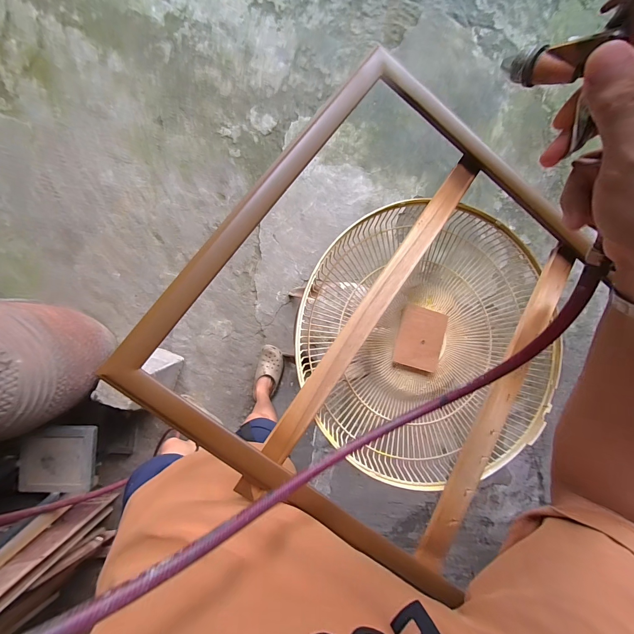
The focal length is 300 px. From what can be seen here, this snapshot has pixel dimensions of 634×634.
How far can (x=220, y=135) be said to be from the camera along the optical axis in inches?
52.29

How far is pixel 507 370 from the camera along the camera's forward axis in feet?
1.037

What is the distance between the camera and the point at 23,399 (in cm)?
75.4

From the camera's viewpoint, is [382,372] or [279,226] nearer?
[382,372]

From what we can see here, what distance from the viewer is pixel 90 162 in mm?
1236

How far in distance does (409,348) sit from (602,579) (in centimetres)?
32.6

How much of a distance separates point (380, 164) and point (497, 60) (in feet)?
2.559

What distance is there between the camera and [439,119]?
0.444 m

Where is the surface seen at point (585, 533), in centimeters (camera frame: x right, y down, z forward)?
(21.4, 17.3, 24.1)

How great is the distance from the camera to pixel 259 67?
1.346 meters

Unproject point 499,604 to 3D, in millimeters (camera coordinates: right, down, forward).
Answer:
(146, 230, 243)

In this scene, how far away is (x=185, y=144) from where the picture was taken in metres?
1.312

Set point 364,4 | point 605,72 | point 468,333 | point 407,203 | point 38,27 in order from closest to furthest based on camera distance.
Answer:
1. point 605,72
2. point 407,203
3. point 468,333
4. point 38,27
5. point 364,4

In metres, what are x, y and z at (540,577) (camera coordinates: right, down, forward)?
(0.174, 0.202, 0.236)

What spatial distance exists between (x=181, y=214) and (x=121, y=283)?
0.388 meters

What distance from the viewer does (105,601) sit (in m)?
0.176

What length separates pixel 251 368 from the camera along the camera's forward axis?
4.451ft

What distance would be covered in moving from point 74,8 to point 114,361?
176.0 centimetres

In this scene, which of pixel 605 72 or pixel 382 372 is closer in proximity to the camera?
pixel 605 72

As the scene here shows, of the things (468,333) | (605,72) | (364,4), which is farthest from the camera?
(364,4)

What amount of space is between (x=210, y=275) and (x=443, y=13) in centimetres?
193.4

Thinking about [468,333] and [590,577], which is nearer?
[590,577]

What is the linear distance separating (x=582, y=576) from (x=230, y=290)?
4.251 ft
